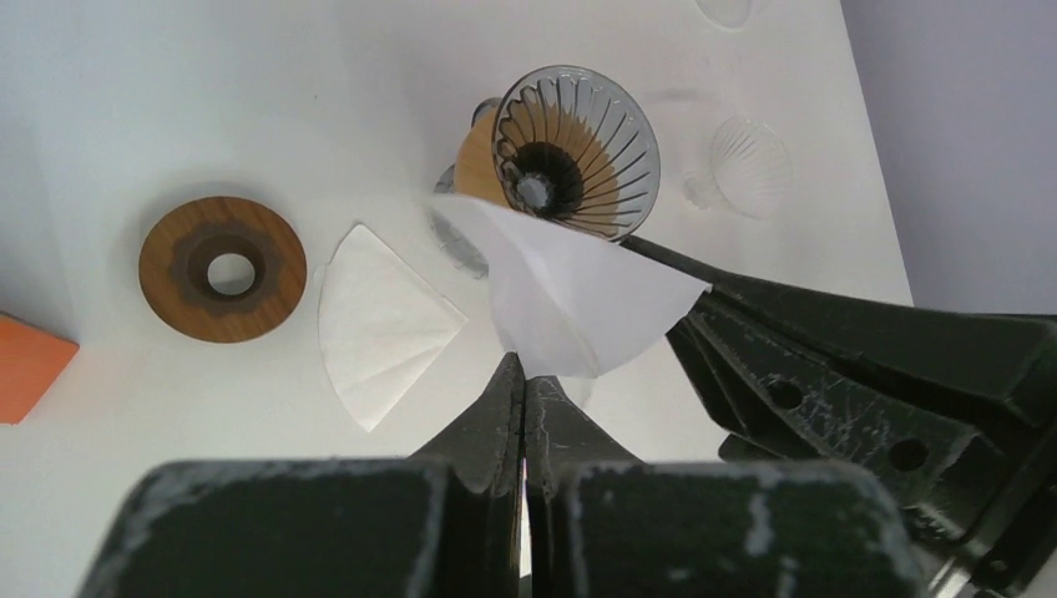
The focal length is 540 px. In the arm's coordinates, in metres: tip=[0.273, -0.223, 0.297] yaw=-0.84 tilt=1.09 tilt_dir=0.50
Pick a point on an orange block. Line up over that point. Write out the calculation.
Orange block: pixel (34, 354)
Where the gripper would land: (383, 379)
Offset right in the image: about -0.200 m
Offset up in the image: about 0.014 m
Image right, in the arm's axes = (cos(yaw), sin(yaw)) = (cos(-0.84), sin(-0.84)) = (0.667, -0.745)
Image up, in the arm's axes = (-sin(yaw), cos(yaw)) = (0.745, 0.667)
Move = offset right * image right + offset up * image up = -0.200 * (0.667, -0.745) + 0.014 * (0.745, 0.667) = (-0.123, 0.158) m
Goal = tip + move = (0.273, -0.223) + (-0.123, 0.158) = (0.150, -0.065) m
Length of the move = sqrt((-0.123)^2 + 0.158^2) = 0.200 m
Already lined up (within 0.02 m)? 0.200 >= 0.02, so no
